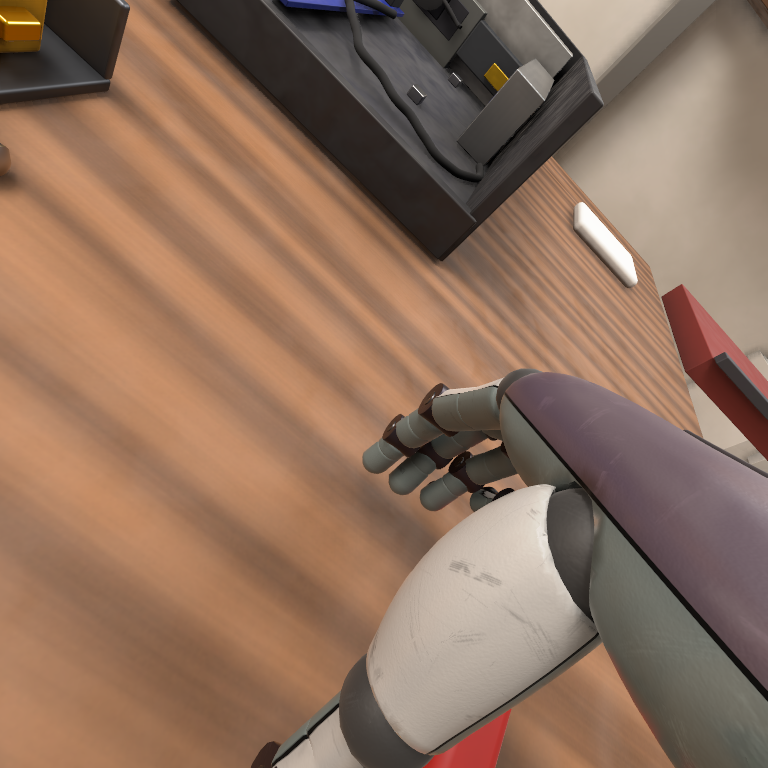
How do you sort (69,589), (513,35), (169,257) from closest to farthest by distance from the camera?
(69,589)
(169,257)
(513,35)

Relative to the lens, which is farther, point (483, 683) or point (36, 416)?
point (36, 416)

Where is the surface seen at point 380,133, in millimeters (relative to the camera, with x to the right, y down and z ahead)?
(-3, -207, 384)

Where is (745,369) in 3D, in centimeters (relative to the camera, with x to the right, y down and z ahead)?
(77.2, -3.1, 99.1)

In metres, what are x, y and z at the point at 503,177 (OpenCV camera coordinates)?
(0.100, -0.172, 0.387)

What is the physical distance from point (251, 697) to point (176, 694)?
0.087 feet

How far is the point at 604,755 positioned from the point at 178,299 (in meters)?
0.336

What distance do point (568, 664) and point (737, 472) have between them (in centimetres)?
4.1

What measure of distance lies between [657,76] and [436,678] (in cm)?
196.6

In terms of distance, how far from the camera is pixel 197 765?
14.8 cm

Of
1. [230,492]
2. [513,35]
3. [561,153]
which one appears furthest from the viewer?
[561,153]

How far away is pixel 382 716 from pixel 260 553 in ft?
0.389

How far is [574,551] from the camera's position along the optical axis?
0.074 m

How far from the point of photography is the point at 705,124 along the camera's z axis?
153.0 centimetres

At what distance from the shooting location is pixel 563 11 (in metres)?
1.480

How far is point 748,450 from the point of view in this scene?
1.660 metres

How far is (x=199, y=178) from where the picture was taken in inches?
11.46

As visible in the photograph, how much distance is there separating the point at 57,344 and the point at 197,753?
0.157m

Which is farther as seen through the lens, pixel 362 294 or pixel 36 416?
pixel 362 294

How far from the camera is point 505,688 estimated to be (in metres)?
0.078

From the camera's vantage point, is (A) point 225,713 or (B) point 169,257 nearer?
(A) point 225,713

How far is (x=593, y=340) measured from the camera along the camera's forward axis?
614mm

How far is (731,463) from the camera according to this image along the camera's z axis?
0.073 m
